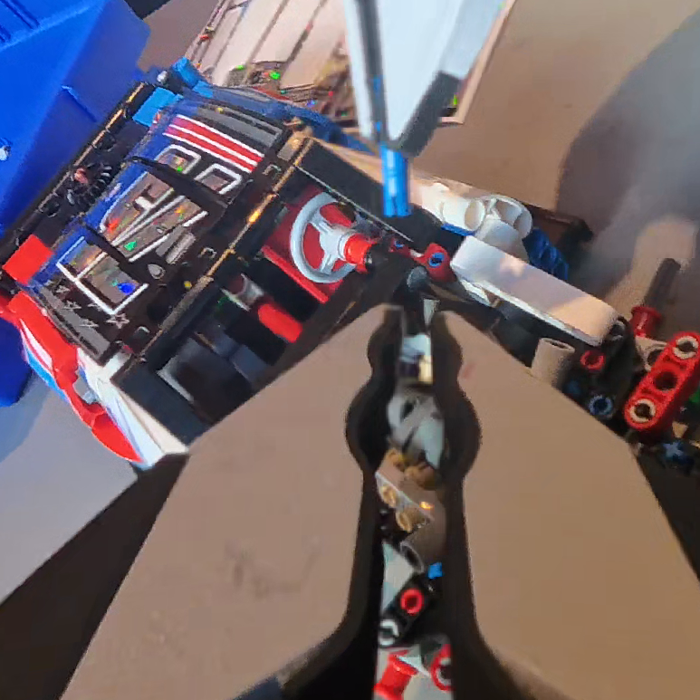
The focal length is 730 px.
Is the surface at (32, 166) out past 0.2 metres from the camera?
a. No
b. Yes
b
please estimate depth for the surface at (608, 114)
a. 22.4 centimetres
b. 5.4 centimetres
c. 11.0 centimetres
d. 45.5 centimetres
a
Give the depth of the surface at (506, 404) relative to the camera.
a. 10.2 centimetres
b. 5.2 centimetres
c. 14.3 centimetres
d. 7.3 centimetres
a
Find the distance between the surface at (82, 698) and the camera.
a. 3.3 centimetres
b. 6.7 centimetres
b
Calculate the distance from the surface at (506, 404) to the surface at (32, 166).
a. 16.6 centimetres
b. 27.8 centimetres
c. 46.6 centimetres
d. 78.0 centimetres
b
